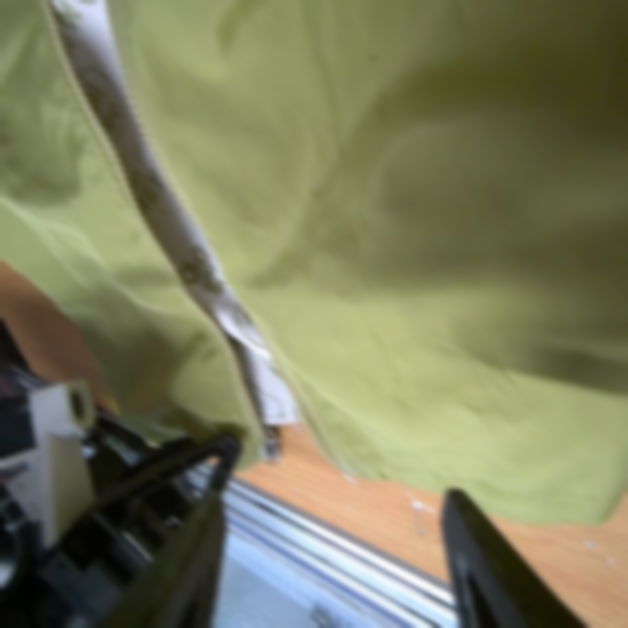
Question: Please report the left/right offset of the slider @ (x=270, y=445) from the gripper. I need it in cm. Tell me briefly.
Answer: Something like 3.9 cm left.

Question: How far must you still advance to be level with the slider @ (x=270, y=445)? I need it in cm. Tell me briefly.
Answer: 12.1 cm.

